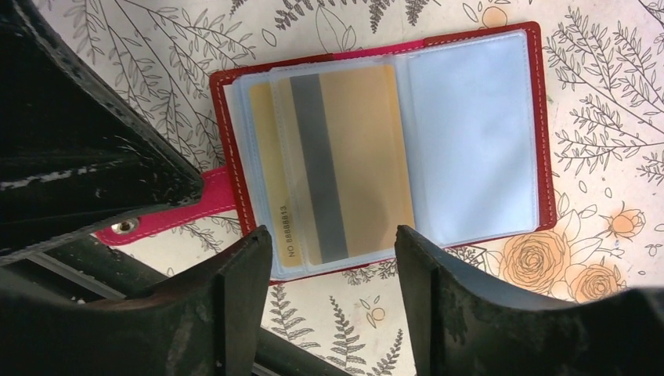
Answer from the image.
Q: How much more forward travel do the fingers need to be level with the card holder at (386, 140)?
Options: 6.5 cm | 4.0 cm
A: 4.0 cm
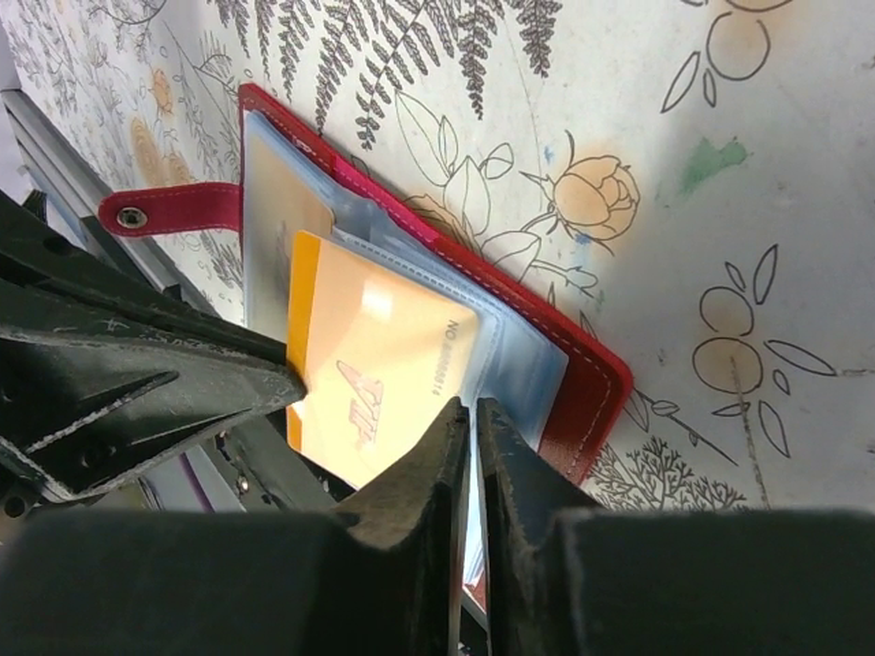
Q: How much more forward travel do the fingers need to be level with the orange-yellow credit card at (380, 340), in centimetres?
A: 1.7 cm
